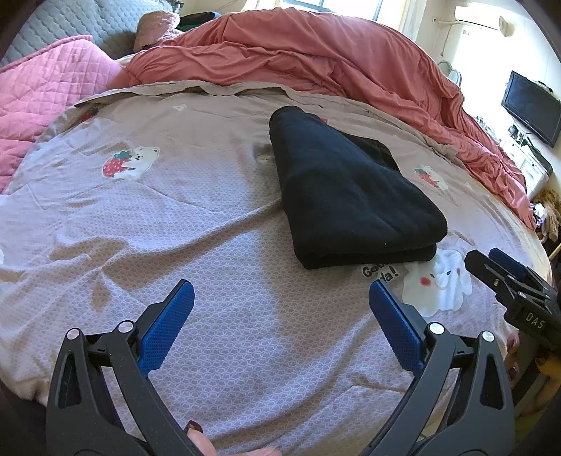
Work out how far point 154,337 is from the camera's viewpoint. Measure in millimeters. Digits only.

64

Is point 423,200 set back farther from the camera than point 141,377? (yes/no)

yes

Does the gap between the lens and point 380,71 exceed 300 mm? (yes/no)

yes

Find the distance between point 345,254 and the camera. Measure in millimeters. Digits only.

178

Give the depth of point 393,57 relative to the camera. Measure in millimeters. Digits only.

506

